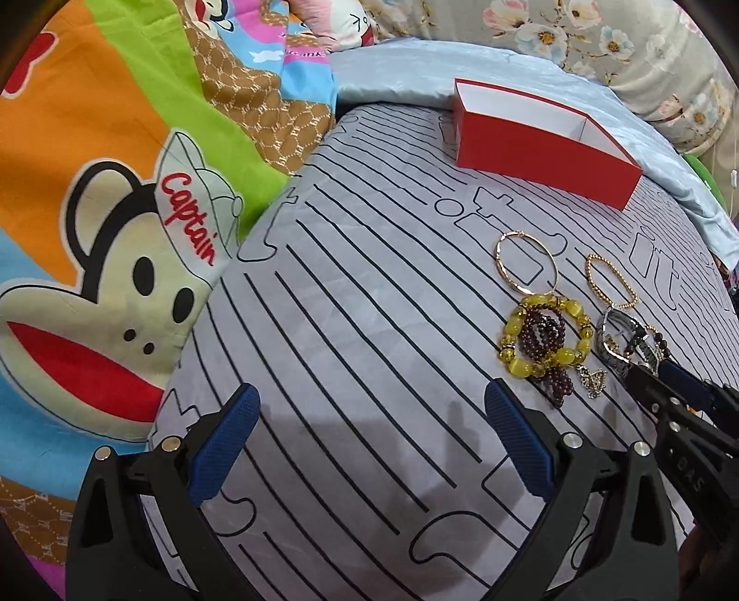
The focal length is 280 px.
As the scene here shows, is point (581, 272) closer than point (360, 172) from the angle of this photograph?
Yes

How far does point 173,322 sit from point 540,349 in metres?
0.238

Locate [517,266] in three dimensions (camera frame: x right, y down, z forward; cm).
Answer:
(11.0, -2.5, 19.1)

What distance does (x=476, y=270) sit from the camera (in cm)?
18.9

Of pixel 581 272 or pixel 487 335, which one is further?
pixel 581 272

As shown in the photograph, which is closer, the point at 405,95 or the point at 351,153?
the point at 351,153

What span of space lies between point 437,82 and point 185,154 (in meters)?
0.421

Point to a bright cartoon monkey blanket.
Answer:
(115, 230)

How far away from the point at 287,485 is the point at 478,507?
9.8 cm

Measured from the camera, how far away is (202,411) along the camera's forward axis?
0.454 feet

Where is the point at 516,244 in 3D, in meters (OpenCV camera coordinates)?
(0.117, -0.045, 0.203)

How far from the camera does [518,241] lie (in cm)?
20.4

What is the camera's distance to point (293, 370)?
155 millimetres

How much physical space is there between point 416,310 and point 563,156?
0.236 metres

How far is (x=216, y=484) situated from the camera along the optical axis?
0.065 meters

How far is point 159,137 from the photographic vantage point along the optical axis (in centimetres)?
13.6

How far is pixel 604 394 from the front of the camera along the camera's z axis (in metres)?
0.132

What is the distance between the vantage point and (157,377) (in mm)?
152
